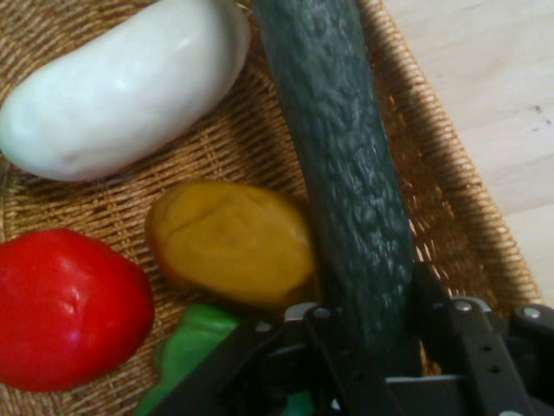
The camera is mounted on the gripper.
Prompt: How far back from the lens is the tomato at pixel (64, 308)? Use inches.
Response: 8.3 in

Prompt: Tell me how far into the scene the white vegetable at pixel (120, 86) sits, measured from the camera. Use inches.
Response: 9.0 in

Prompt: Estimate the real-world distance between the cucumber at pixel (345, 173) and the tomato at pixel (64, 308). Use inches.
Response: 5.1 in

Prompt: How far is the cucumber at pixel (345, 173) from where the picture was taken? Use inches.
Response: 6.3 in

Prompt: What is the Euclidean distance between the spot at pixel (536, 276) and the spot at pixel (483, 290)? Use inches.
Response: 2.6 in

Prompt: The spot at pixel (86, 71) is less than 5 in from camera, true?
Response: No

